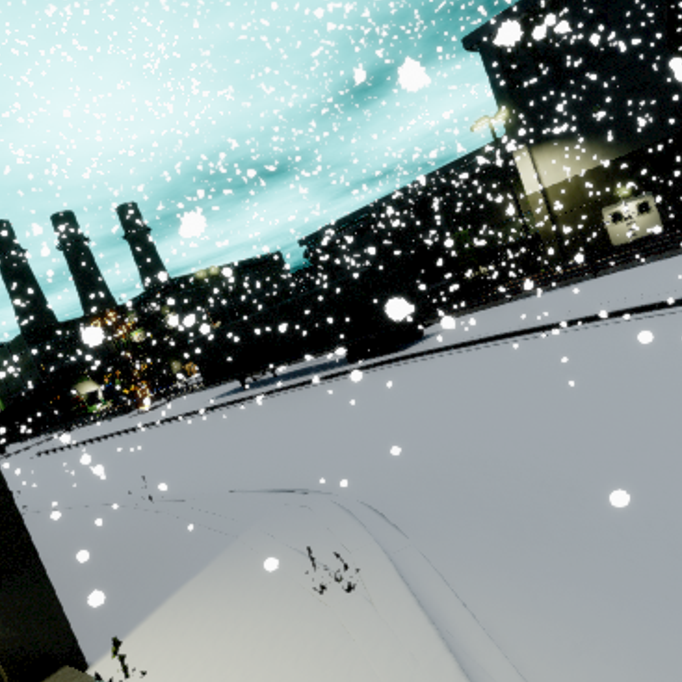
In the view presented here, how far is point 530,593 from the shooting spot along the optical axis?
17.1ft

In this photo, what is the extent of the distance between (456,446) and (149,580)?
17.1ft

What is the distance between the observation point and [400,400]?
51.6ft

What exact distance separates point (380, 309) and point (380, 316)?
318 millimetres

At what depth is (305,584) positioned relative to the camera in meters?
6.36

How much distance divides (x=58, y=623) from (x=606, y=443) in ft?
22.8

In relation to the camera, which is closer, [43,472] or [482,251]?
[43,472]

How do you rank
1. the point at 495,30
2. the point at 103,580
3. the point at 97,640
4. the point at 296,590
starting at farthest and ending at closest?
the point at 495,30
the point at 103,580
the point at 97,640
the point at 296,590

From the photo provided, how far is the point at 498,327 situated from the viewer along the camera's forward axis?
20236mm

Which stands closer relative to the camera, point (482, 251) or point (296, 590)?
point (296, 590)

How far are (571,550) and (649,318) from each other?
1045 cm

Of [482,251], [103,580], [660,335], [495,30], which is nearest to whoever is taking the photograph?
[103,580]

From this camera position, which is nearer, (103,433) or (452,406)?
(452,406)

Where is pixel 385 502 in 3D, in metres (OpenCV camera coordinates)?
(0.67, 2.41, 8.70)

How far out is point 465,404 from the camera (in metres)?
12.7

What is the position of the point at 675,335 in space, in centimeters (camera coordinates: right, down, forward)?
(679, -9, 1188)

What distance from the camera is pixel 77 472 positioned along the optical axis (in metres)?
26.4

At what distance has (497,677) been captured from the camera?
421 cm

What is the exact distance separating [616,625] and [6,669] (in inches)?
225

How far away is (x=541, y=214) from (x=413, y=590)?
121 ft

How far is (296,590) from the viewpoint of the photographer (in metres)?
6.39

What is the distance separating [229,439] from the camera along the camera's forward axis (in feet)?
65.5

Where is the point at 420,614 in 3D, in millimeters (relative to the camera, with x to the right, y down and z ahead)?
(686, 2326, 4956)
